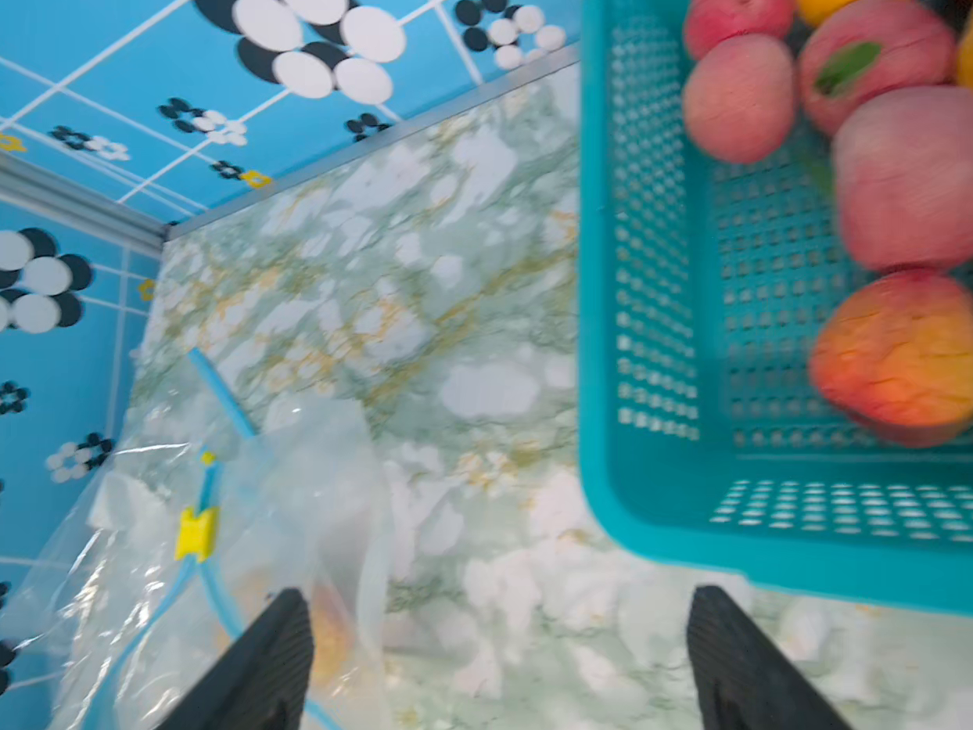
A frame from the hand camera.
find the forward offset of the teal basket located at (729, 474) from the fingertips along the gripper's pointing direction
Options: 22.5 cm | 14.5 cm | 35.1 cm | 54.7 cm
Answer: 14.5 cm
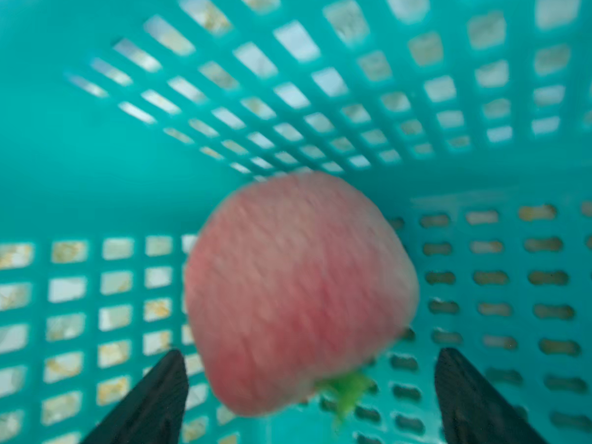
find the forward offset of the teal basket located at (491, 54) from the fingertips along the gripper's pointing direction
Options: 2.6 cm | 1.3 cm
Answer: 1.3 cm
